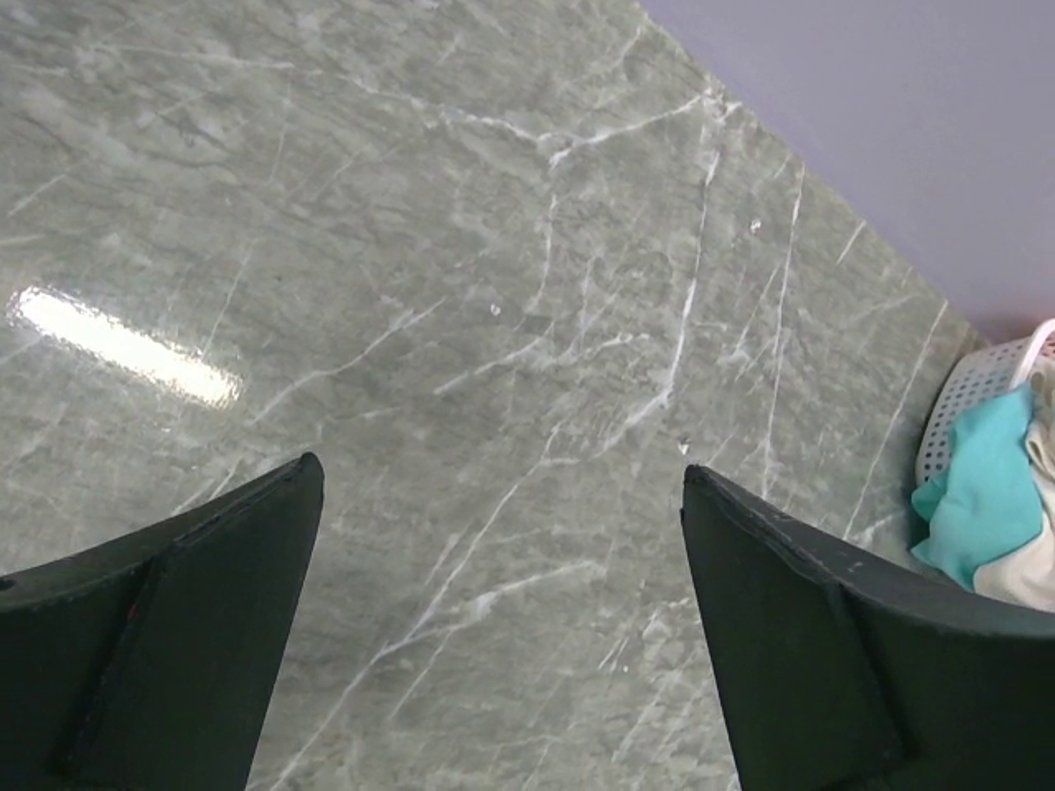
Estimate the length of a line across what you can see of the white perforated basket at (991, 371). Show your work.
True size ≈ 15.6 cm
Edges: (920, 447), (1046, 321)
Size in pixels = √((1046 − 920)² + (447 − 321)²) = 178 px
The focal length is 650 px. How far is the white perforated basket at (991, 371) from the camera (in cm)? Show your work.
Distance from the camera = focal length × true size / size in pixels = 650 × 15.6 / 178 = 57.0 cm
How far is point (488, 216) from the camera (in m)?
0.406
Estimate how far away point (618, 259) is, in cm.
45.5
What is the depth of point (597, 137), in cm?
45.2
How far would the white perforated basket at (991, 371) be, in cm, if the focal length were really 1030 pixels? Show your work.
Distance from the camera = focal length × true size / size in pixels = 1030 × 15.6 / 178 = 90.3 cm
